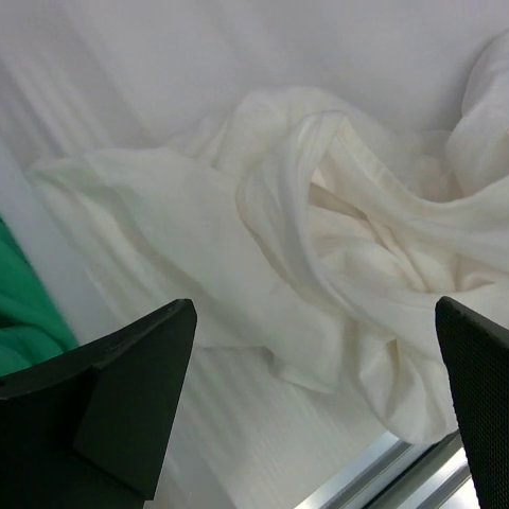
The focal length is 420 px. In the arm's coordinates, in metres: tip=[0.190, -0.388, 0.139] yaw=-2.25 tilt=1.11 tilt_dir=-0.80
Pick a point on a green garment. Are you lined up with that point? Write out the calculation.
Green garment: at (14, 328)
Where the gripper would land if lowered straight down: (284, 319)
Gap right in the picture ≈ -0.119 m
Gap up in the picture ≈ -0.006 m
Picture right, in the arm's axes = (cos(yaw), sin(yaw)) = (cos(-2.25), sin(-2.25)) = (-0.628, -0.778)
Picture up, in the arm's axes = (-sin(yaw), cos(yaw)) = (0.778, -0.628)
Move = gap right · picture right + gap up · picture up = -0.119 · (-0.628, -0.778) + (-0.006) · (0.778, -0.628) = (0.070, 0.096) m
Target = tip + move = (0.190, -0.388) + (0.070, 0.096) = (0.260, -0.292) m
Length of the move = √(0.070² + 0.096²) = 0.119 m
Lined up (within 0.02 m)? 0.119 ≥ 0.02, so no
